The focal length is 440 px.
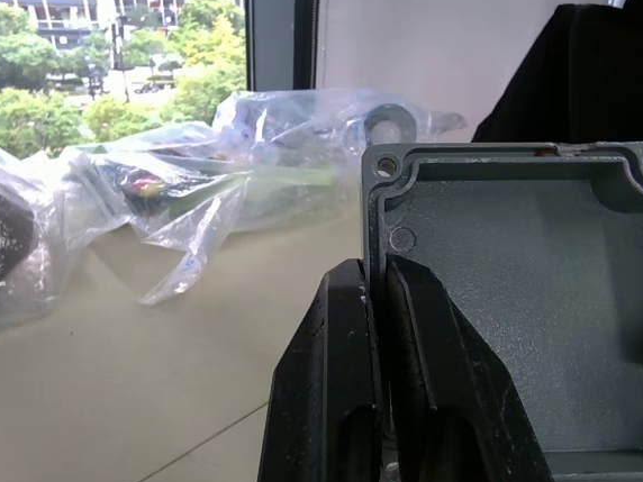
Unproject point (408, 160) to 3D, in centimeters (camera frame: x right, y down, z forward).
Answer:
(2.0, -1.8, 9.9)

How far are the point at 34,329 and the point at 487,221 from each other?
0.312 m

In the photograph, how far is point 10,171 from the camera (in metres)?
0.328

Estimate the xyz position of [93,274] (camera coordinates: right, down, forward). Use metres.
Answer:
(-0.178, 0.027, 0.347)

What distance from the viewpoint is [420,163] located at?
0.322ft

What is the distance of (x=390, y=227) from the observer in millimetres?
106

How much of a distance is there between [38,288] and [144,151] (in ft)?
0.577

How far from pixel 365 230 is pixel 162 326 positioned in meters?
0.252

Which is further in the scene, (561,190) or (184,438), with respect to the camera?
(184,438)

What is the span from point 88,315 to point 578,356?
0.309 meters

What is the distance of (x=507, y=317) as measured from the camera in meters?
0.105

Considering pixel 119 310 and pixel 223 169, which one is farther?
pixel 223 169

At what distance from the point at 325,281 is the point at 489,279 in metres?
0.046

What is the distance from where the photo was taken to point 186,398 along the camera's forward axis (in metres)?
0.258

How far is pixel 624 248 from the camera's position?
106 millimetres

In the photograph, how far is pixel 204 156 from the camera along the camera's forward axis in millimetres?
451

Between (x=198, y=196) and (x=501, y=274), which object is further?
(x=198, y=196)

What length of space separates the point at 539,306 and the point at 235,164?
0.365 m

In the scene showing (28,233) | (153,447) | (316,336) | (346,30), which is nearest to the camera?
(316,336)

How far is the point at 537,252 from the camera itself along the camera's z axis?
4.23 inches

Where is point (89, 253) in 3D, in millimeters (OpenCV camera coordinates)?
(-191, 10, 364)

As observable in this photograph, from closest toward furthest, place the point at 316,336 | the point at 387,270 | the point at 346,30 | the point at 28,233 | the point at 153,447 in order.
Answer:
the point at 316,336, the point at 387,270, the point at 153,447, the point at 28,233, the point at 346,30

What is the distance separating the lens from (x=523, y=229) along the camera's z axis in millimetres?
108
